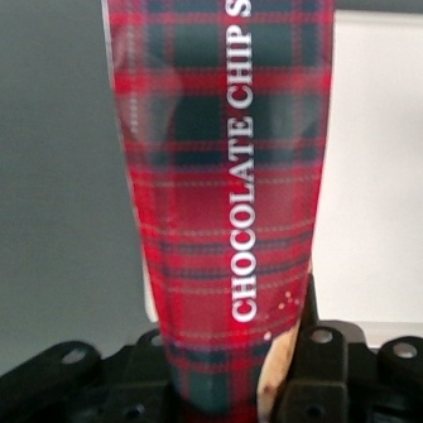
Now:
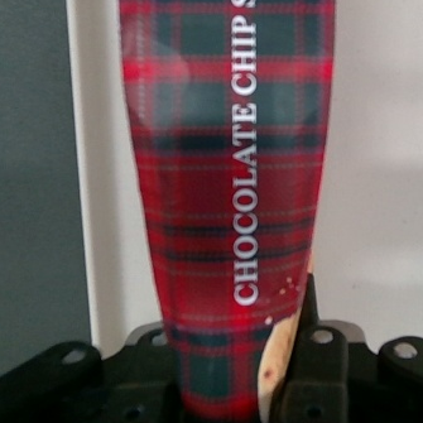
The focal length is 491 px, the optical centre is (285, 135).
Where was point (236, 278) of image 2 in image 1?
moved
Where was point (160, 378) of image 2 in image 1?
on the gripper
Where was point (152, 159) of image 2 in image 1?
moved
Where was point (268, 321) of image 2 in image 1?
moved
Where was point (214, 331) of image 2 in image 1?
moved
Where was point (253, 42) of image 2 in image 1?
moved
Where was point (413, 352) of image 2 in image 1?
on the gripper
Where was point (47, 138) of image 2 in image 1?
hidden
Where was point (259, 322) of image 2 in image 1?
moved
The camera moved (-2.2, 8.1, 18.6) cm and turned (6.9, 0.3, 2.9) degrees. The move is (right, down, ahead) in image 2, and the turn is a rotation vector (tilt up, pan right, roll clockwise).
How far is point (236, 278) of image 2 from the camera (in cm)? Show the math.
Match in image 1: it moved, so can't triangulate
Depth ≈ 8.4 cm
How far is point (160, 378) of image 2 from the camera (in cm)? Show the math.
Match in image 1: it moves with the camera, so can't triangulate
Depth ≈ 9.8 cm
